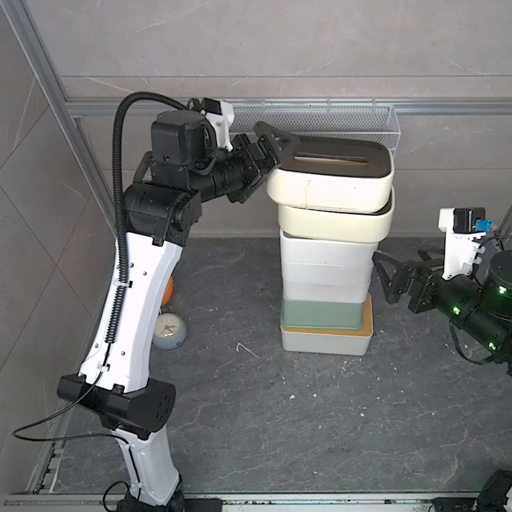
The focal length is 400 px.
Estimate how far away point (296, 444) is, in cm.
84.3
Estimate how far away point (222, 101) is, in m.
0.599
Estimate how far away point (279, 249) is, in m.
0.743
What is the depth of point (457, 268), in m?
0.513
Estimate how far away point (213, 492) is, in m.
0.786
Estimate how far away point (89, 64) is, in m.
0.871
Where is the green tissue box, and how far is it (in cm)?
(295, 313), 90.2 cm
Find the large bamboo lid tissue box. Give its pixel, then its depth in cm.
(333, 341), 96.2 cm
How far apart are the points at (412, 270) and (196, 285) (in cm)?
74.7
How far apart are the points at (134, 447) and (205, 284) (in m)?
0.611
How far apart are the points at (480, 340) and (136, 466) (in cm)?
50.2
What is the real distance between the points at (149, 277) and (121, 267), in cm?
3.5
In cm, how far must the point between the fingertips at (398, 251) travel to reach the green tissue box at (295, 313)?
35.9
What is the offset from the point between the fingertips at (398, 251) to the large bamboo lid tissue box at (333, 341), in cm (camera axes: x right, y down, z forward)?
-6.4, 20.2, 35.7
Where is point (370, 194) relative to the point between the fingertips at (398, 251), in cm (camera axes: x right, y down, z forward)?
-3.9, -8.9, 1.2
